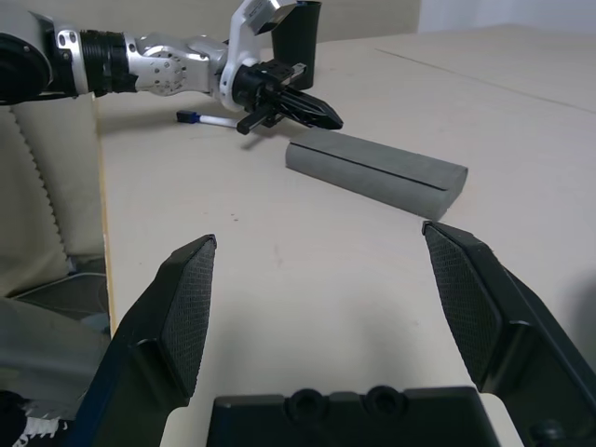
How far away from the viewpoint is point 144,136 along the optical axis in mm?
390

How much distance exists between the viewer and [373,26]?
1282 mm

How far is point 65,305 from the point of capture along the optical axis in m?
1.036

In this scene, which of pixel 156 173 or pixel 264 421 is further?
pixel 156 173

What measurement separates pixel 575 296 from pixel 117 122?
45.7 cm

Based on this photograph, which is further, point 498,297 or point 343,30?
point 343,30

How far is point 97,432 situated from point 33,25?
1.276 feet

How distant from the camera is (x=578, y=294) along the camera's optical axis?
0.827 feet

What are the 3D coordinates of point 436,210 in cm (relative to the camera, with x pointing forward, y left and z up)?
(28.9, -11.3, 0.9)

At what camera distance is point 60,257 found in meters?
1.118

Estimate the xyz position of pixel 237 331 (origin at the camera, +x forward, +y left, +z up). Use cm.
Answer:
(21.4, 3.2, -6.4)

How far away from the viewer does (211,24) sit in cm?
101.0

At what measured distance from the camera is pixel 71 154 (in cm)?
101.8

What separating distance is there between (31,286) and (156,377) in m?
1.265

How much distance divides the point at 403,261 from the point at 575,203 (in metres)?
0.200

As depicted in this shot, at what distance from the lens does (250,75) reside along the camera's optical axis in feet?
1.235

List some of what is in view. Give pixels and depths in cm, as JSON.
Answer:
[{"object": "blue cap", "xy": [189, 117], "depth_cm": 41.3}]

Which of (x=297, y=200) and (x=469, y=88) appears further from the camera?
(x=469, y=88)
